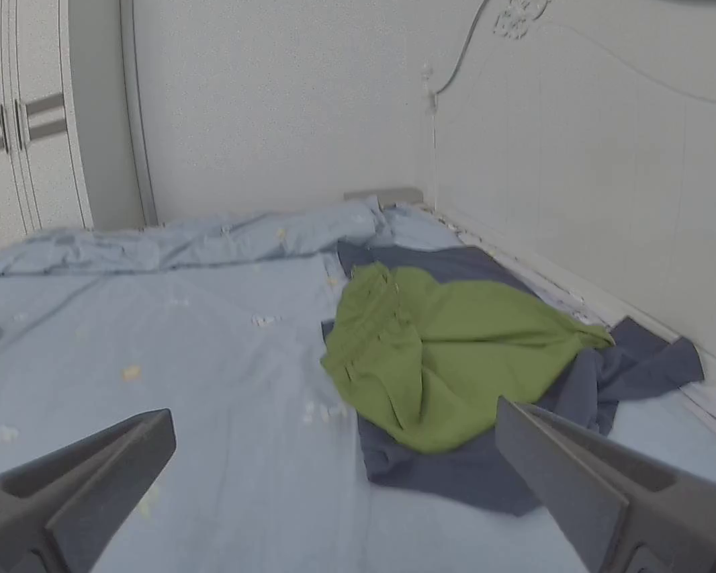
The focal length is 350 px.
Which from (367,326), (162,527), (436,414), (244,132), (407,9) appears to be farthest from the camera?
(244,132)

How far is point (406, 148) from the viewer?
73.27 inches

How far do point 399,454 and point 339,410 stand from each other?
0.331 ft

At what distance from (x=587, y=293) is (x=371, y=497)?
512mm

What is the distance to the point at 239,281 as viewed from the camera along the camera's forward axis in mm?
773

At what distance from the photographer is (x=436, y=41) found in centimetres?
106.0

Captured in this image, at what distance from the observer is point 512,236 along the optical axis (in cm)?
81.9

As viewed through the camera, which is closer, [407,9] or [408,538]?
[408,538]

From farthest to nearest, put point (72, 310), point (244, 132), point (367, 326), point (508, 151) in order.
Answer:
point (244, 132) > point (508, 151) > point (72, 310) > point (367, 326)

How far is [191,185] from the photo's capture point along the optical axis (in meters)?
1.790

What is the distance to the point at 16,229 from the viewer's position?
126.3 cm

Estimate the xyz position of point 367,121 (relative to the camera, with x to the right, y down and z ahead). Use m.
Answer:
(0.060, -0.900, 1.776)

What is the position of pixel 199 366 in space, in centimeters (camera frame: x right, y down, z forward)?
(-22.8, 12.1, 47.4)

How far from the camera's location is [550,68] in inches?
21.00

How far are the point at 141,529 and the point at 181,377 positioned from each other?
0.763 feet

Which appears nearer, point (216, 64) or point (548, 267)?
point (548, 267)

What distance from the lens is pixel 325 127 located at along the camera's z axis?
176.0cm

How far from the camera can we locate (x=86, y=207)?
128.5 cm

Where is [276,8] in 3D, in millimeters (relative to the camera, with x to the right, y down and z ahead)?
(-416, -1477, 1469)

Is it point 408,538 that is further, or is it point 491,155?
point 491,155

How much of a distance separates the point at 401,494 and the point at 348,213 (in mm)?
843

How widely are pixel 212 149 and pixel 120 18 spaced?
0.977 meters

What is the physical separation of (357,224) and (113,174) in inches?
55.11
